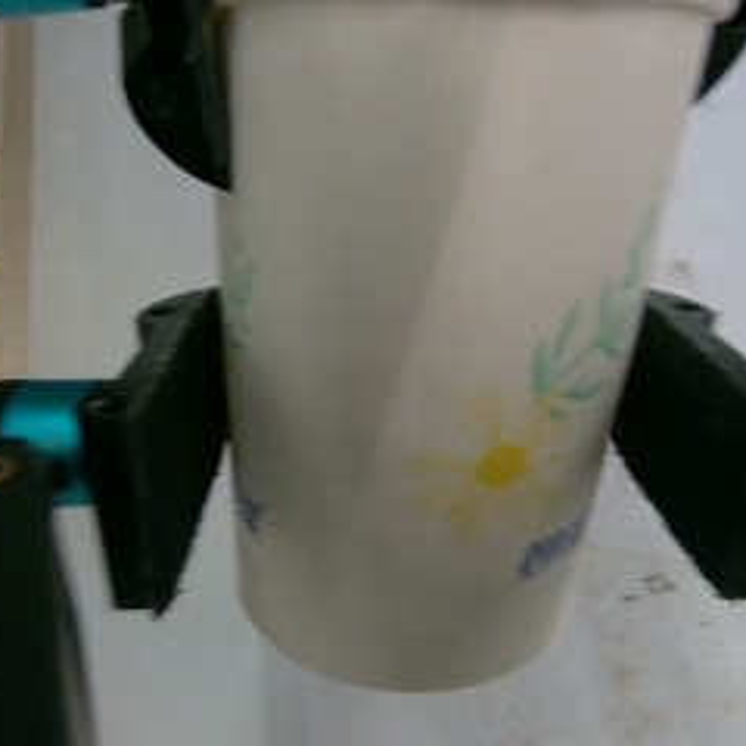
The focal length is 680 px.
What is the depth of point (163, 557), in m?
0.070
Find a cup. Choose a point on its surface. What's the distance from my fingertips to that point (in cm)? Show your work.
Where the fingertips would meet: at (416, 411), depth ≈ 11.2 cm
Cup: at (458, 125), depth ≈ 5.6 cm
Forward = object depth - fingertip depth = 5.6 - 11.2 = -5.6 cm
Right of the fingertips ≈ -0.1 cm
Down from the fingertips ≈ -2.7 cm
Total distance = sqrt(forward^2 + right^2 + down^2) = sqrt((-5.6)^2 + (-0.1)^2 + (-2.7)^2) = 6.2 cm
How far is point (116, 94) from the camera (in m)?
0.235
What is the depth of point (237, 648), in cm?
16.5
